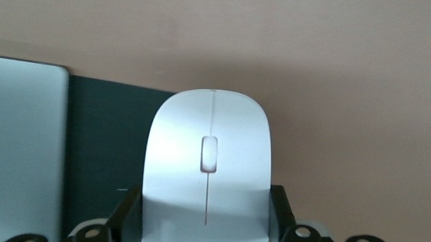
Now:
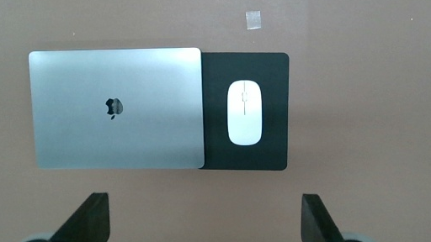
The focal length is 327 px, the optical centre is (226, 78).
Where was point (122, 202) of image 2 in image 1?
out of view
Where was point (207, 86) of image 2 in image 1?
[75, 130]
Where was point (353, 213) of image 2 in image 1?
out of view
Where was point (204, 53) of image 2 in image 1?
[77, 77]
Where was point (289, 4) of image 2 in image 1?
[229, 16]
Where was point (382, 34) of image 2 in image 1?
[384, 95]
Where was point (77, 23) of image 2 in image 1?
out of view
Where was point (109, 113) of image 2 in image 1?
out of view
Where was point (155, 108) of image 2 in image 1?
out of view
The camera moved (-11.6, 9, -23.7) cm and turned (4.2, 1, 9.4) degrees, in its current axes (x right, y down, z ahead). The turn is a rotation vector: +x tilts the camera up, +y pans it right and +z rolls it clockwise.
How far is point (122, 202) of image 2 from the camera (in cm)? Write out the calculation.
Match in image 1: out of view, so can't triangulate
Depth ≈ 59.3 cm
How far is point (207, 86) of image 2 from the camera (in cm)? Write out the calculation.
Match in image 1: (75, 130)
Lens distortion: small
Without the rotation = (75, 130) rotated by (-4.2, -1, -9.4) degrees = (78, 181)
Disparity in x = 78 − 207 = -129 px
Pixels from centre = 78 − 226 = -148 px
Depth = (focal length × move right − pixels from centre × move ahead) ÷ disparity = (327 × (-11.6) − (-148) × (-23.7)) ÷ (-129) = (-3793.2 − 3507.6) ÷ (-129) = -7300.8 ÷ (-129) = 56.6 cm
